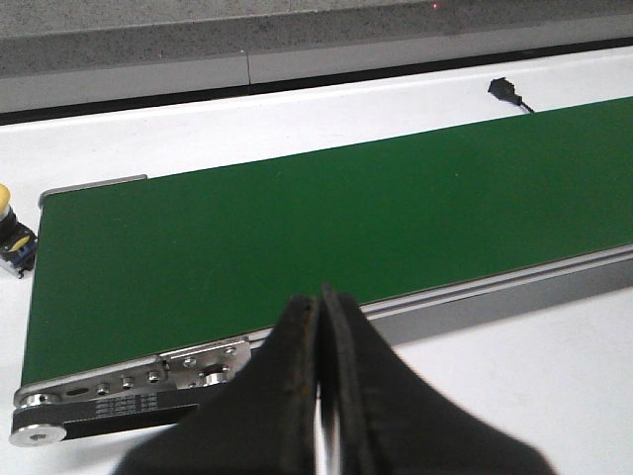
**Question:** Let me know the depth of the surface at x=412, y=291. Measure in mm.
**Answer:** about 319 millimeters

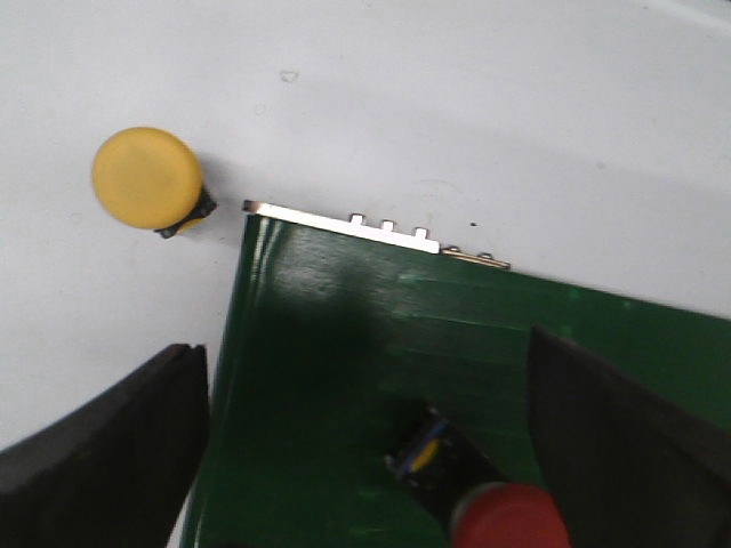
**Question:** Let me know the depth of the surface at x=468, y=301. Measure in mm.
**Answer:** about 238 millimeters

